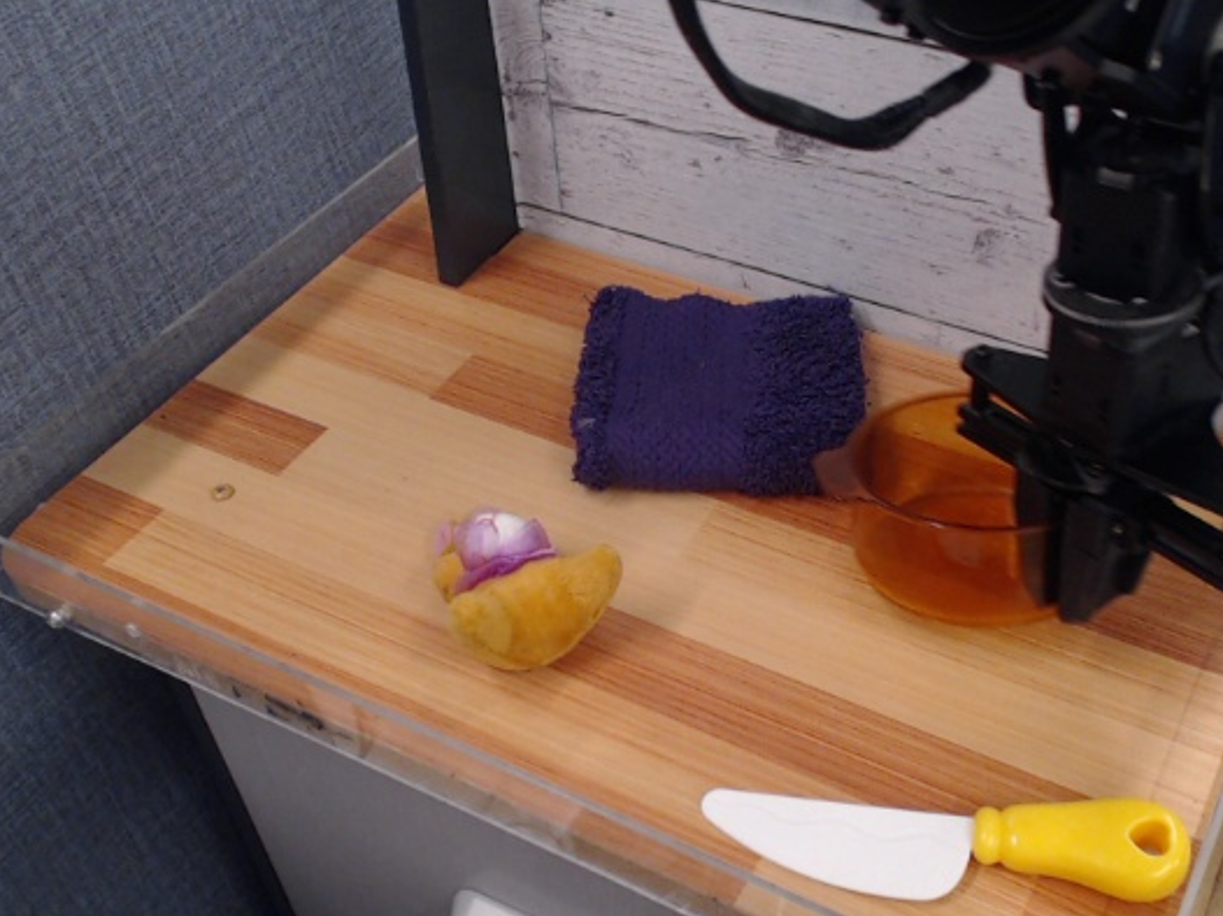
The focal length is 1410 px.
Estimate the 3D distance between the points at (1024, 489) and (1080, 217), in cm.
9.1
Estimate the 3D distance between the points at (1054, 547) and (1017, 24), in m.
0.202
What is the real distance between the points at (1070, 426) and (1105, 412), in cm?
1.5
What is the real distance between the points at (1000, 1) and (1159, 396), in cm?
15.2
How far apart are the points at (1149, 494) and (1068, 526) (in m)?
0.037
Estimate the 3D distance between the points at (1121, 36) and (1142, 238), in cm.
6.8
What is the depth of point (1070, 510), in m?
0.417
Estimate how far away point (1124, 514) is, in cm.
38.5
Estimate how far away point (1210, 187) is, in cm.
32.4
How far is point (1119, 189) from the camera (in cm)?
33.7
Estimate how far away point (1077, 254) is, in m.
0.355
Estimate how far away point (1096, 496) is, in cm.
39.6
